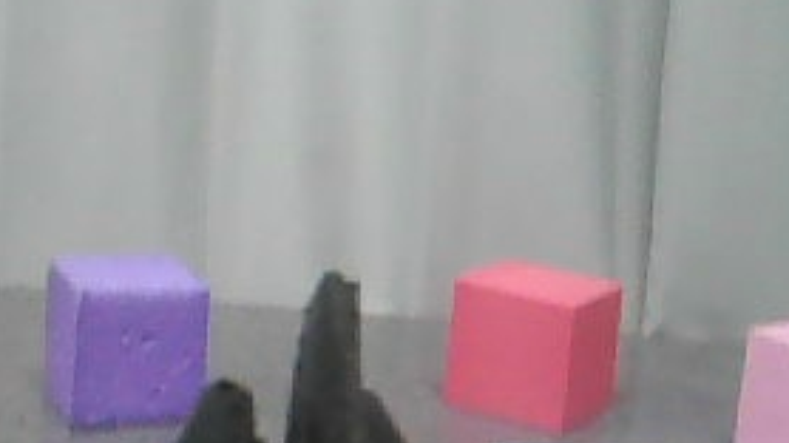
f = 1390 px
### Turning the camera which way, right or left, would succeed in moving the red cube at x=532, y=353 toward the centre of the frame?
Right.

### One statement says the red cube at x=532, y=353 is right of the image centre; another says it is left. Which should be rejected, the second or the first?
The second.

